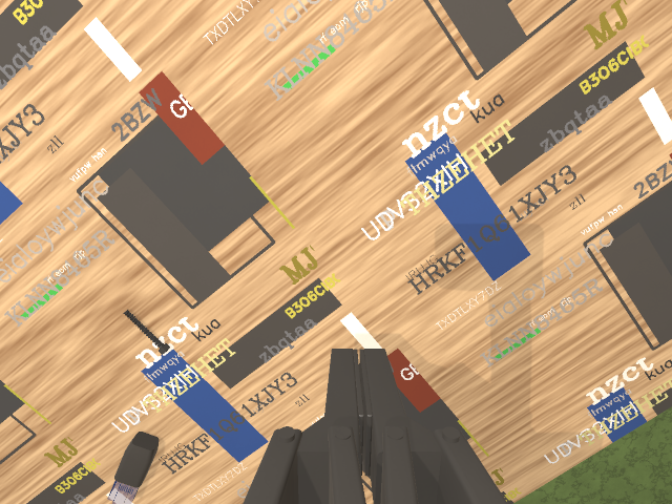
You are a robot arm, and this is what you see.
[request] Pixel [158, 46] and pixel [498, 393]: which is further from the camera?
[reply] Pixel [498, 393].
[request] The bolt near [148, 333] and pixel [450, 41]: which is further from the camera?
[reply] The bolt near [148, 333].
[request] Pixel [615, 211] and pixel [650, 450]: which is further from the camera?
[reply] Pixel [650, 450].
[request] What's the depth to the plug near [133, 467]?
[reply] 0.202 metres.
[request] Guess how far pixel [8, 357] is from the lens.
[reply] 0.197 metres.
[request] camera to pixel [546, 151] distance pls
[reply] 0.177 metres.
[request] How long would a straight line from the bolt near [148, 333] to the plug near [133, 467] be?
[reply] 0.069 metres.
